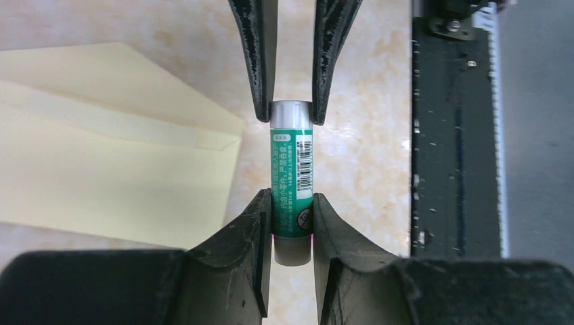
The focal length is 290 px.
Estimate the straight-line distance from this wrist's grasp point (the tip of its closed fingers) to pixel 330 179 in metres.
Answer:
0.16

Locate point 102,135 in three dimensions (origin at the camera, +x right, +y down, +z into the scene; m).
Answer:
(-0.166, -0.024, 0.255)

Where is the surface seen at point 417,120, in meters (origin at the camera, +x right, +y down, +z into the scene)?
(0.148, -0.049, 0.344)

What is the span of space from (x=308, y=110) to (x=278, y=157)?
0.95 inches

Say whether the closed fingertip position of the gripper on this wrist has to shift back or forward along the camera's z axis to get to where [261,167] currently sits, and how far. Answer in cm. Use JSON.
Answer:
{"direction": "forward", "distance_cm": 13.8}

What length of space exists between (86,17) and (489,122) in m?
0.46

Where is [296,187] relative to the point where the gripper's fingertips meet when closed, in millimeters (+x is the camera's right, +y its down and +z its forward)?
(2, -8, -23)

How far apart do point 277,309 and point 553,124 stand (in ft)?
1.43

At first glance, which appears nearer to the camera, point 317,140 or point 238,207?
point 238,207

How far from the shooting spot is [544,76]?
16.02 inches

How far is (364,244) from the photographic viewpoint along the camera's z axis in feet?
0.27

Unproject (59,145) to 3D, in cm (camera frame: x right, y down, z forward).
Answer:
(-19.7, -1.4, 24.5)

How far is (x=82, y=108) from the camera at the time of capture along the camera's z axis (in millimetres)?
254

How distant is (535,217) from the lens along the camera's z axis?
362 mm

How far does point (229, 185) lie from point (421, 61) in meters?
0.28

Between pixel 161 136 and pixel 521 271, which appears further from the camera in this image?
pixel 161 136

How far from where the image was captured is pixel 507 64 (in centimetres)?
39.3

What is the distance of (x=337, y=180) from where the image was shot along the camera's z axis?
1.005 ft

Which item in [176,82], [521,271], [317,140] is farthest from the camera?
[317,140]

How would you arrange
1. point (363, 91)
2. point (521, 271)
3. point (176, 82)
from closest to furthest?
point (521, 271), point (176, 82), point (363, 91)

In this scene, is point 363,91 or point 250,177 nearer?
point 250,177

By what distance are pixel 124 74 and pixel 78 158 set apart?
85 mm

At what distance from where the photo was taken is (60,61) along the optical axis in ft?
0.84

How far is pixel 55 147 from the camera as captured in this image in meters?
0.24

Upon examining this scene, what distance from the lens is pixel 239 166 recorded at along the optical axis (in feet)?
0.93

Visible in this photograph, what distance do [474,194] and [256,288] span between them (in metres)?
0.34

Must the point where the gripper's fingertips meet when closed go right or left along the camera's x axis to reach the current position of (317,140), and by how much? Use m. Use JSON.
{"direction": "right", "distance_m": 0.027}
